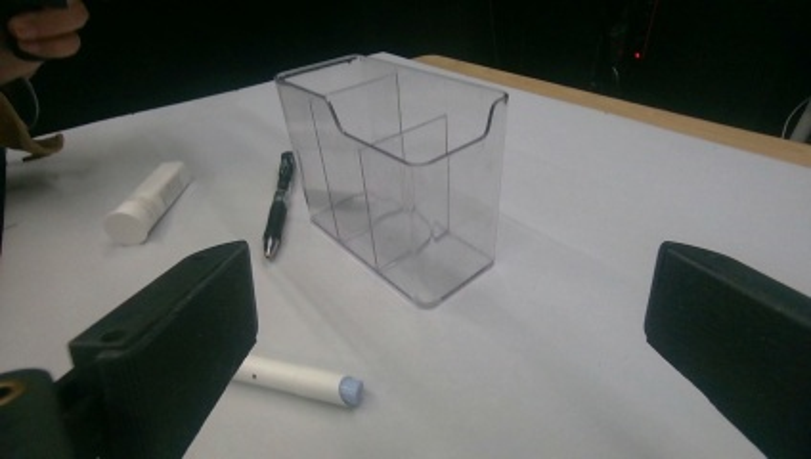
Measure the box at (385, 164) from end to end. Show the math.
Real size ≈ 12.4 cm
Edge pixels: (376, 272), (394, 62)
Size in the image = √((394 - 376)² + (272 - 62)²) = 211 px
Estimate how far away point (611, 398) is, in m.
0.176
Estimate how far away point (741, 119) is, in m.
1.542
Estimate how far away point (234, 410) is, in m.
0.182
